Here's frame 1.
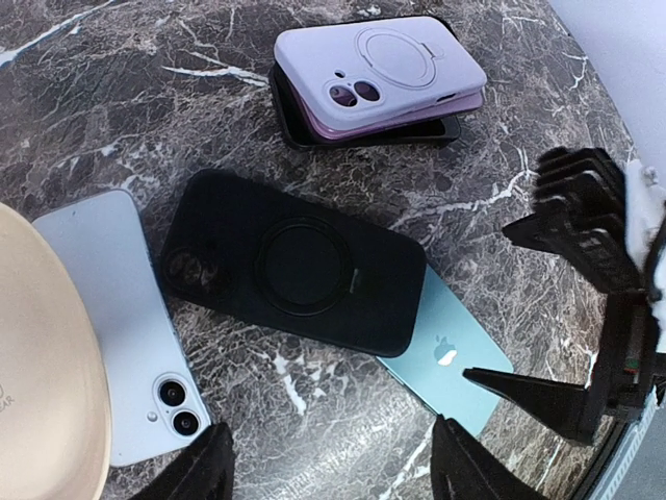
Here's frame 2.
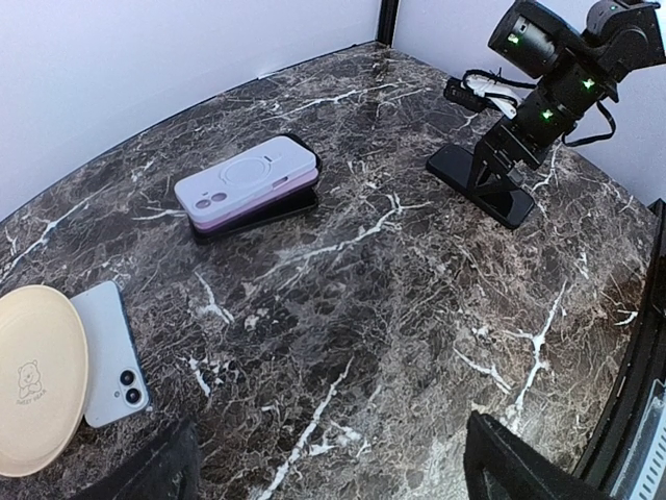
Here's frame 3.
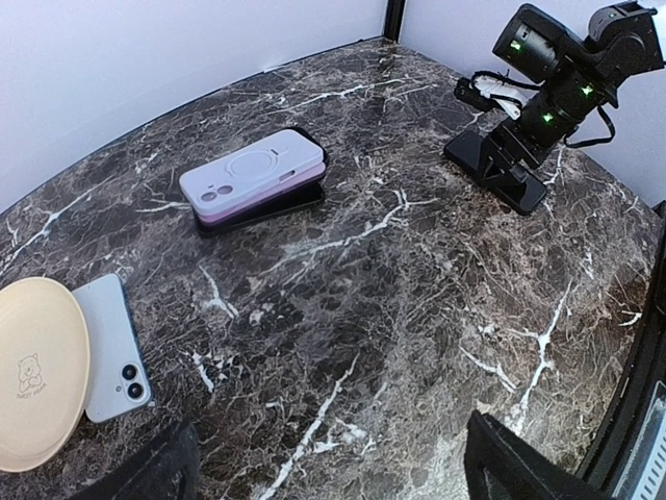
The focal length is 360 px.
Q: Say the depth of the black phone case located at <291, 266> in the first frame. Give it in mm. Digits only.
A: 201
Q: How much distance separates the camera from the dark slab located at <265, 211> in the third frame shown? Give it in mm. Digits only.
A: 378
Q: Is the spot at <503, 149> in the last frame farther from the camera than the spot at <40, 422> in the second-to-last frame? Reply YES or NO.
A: YES.
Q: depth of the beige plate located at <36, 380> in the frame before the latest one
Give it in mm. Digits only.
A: 258
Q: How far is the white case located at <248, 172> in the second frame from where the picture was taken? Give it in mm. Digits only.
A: 371
